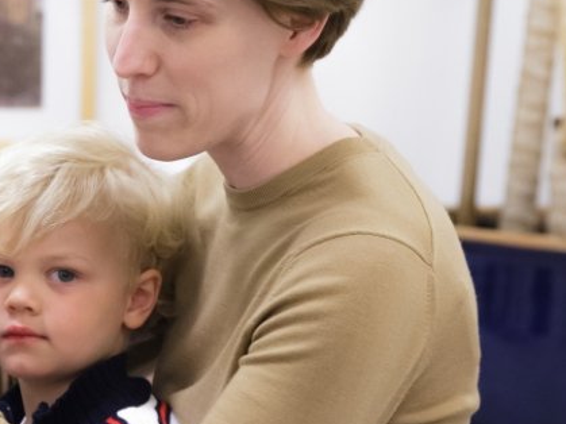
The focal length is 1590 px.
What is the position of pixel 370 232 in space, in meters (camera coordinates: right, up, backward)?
(0.07, -0.02, -1.35)

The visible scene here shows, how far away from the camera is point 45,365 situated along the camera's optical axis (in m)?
1.59

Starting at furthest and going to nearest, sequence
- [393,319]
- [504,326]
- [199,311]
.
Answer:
[504,326], [199,311], [393,319]

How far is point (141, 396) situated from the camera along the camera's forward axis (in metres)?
1.59

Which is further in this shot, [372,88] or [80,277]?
[372,88]

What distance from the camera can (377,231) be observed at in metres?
1.35

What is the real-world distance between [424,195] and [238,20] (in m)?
0.23

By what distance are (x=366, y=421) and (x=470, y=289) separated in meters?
0.17

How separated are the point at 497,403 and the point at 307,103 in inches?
83.4

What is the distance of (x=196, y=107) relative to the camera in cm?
143

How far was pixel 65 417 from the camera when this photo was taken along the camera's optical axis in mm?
1568

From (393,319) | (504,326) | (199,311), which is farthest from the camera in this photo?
(504,326)

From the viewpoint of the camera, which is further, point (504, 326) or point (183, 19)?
point (504, 326)

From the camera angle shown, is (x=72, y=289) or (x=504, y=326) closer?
(x=72, y=289)

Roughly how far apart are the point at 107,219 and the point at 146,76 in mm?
238

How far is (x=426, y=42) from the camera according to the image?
391cm

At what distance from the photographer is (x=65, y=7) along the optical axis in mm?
3801

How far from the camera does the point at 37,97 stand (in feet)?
12.5

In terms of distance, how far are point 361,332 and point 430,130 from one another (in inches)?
105

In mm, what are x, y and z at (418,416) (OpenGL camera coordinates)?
(117, -178, -1399)

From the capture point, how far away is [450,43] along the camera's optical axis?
3912 mm

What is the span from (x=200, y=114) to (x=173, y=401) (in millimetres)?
316

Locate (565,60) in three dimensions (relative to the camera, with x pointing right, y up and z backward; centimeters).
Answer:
(61, 33, -353)
